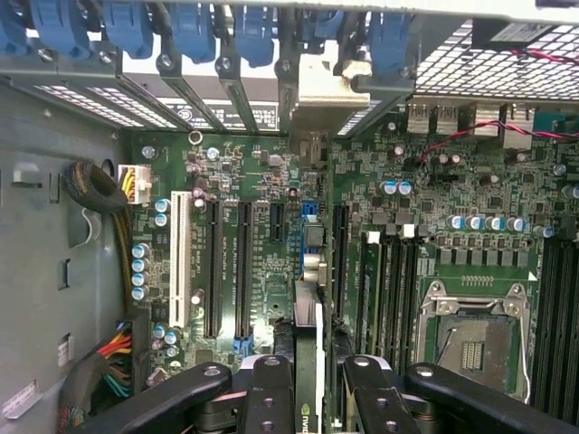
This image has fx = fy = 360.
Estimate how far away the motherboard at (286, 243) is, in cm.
24.1
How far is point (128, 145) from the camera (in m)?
0.23
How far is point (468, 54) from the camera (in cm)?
14.0
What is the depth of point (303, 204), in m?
0.23
